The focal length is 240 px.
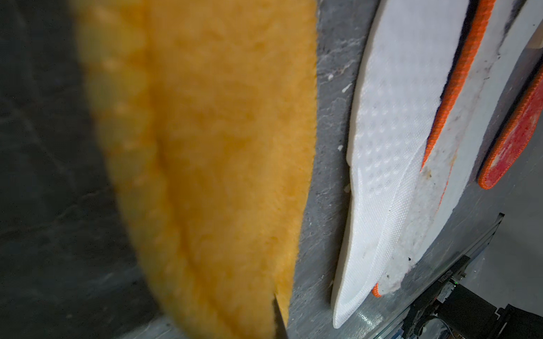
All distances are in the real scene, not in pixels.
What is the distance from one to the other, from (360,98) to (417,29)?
0.039 metres

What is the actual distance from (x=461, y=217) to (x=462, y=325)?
0.164 meters

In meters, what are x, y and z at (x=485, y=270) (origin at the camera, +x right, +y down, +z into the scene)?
(0.530, 0.236, 0.619)

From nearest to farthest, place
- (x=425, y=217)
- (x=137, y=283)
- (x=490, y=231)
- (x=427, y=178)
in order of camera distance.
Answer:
(x=137, y=283) → (x=427, y=178) → (x=425, y=217) → (x=490, y=231)

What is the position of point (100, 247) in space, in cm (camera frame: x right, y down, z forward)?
(-4.9, 2.1, 6.4)

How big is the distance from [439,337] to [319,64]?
894mm

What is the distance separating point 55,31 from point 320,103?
7.9 cm

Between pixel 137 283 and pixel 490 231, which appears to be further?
pixel 490 231

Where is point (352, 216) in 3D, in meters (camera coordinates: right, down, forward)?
(0.042, 0.023, 0.128)

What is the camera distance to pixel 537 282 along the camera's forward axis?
0.551 metres

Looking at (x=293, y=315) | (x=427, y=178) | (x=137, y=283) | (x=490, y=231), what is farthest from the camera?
(x=490, y=231)

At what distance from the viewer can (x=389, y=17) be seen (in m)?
0.093

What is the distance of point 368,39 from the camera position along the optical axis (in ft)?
0.312

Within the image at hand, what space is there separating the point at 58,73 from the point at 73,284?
0.053 meters

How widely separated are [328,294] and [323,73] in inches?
5.40

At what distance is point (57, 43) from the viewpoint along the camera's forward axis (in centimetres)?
4.5

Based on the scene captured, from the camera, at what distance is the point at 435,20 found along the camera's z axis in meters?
0.112

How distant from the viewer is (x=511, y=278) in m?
0.584

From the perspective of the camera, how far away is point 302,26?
0.240 ft

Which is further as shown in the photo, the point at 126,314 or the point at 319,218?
the point at 319,218

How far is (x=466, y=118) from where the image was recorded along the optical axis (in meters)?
0.171

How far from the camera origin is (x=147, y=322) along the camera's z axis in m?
0.082
